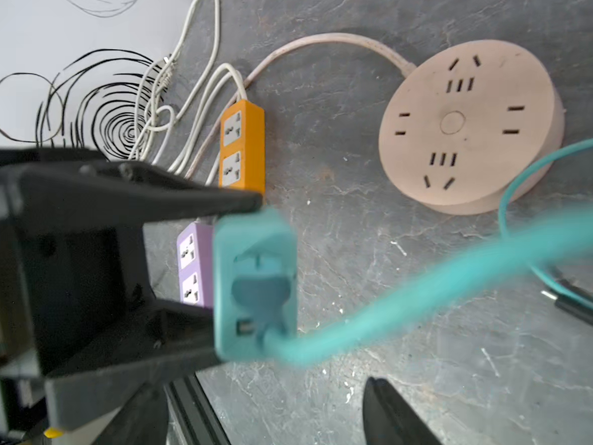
**If the round tan socket at [470, 125] and the orange power strip at [242, 148] were towed in a line straight toward the camera, would the round tan socket at [470, 125] be in front?**
yes

**With the gripper at the image centre, which of its sides is more likely to bump the round tan socket at [470, 125], right or left?**
right

**Would the round tan socket at [470, 125] need a longer hook than the orange power strip at [242, 148] to pull it in to the camera?**
no

**Which side of the gripper, right or left, faces toward the round tan socket at [470, 125] in the camera image?**
right

